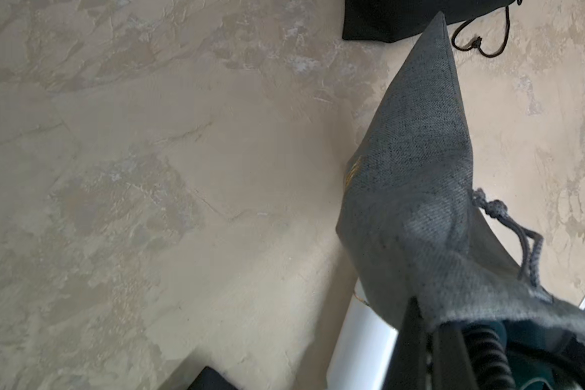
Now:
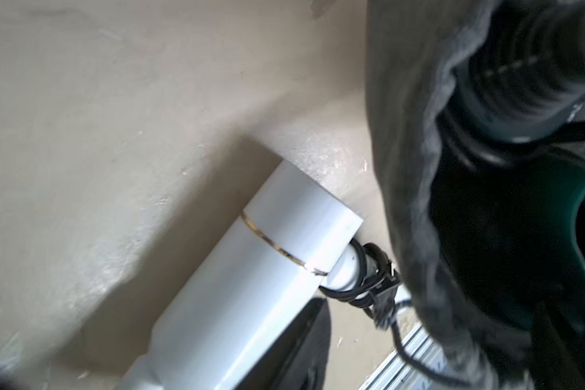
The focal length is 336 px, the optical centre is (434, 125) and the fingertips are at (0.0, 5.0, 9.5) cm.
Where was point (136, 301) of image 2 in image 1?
[317, 357]
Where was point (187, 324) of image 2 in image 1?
[339, 366]
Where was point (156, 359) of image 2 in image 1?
out of view
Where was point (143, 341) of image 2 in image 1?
[323, 381]
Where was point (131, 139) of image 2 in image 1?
[287, 263]
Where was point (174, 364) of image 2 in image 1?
out of view
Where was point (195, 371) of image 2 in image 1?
out of view
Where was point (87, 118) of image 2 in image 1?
[265, 260]
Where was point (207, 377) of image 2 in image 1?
out of view
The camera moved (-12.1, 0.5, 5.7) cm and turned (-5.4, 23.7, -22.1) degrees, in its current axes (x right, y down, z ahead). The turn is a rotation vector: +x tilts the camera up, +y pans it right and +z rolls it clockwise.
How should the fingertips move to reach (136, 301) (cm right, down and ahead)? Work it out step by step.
In image 1: (317, 357)
Lens distortion: small, but non-square pixels can throw off triangulation
Estimated depth ≈ 19.1 cm
Right of the camera ≈ -16.9 cm
Down from the camera ≈ 9.4 cm
From the fingertips = (right, down, depth) - fingertips = (-16.9, 9.4, 19.1) - (0.0, 5.0, 9.5) = (-16.9, 4.4, 9.6) cm
Would the fingertips close on that exact spot? no
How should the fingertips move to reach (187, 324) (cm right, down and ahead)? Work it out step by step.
In image 1: (339, 366)
Lens distortion: small, but non-square pixels can throw off triangulation
Estimated depth ≈ 17.3 cm
Right of the camera ≈ -12.7 cm
Down from the camera ≈ 9.6 cm
From the fingertips = (right, down, depth) - fingertips = (-12.7, 9.6, 17.3) - (0.0, 5.0, 9.5) = (-12.7, 4.6, 7.8) cm
Would the fingertips close on that exact spot? no
